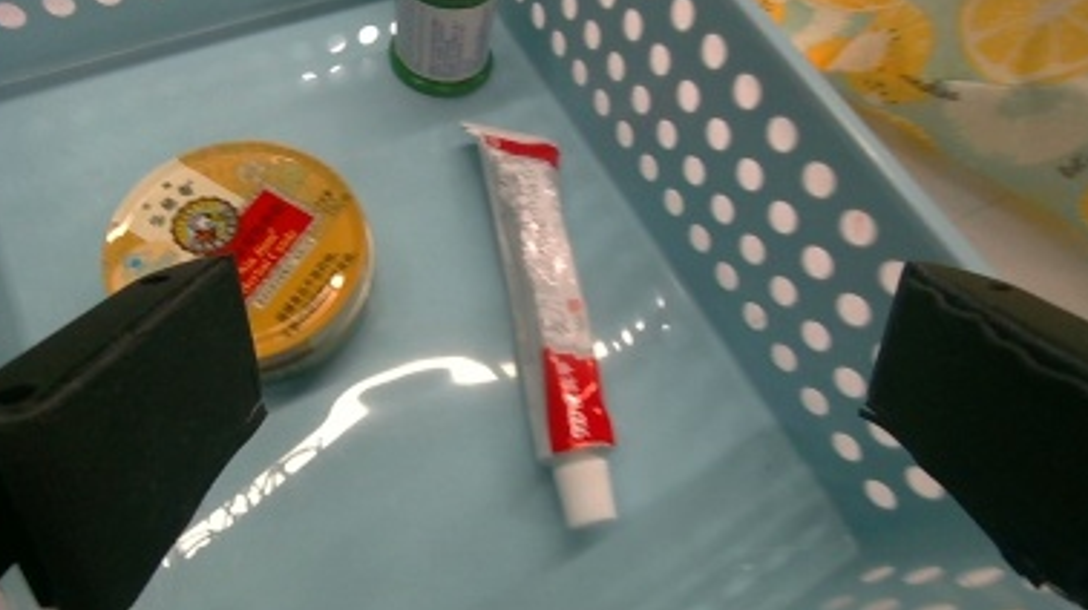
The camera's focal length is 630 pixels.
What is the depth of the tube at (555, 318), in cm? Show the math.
Actual size: about 2.2 cm
Edge pixels: (513, 328), (586, 312)
Apparent size = sqrt((586 - 513)^2 + (328 - 312)^2) = 75 px
Depth = focal length * actual size / apparent size = 630 * 2.2 / 75 = 18.5 cm
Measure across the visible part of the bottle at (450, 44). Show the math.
Actual size: about 3.6 cm
Edge pixels: (390, 44), (487, 44)
Apparent size = 487 - 390 = 97 px
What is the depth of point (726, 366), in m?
0.201
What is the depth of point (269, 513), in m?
0.167
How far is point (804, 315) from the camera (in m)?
0.169
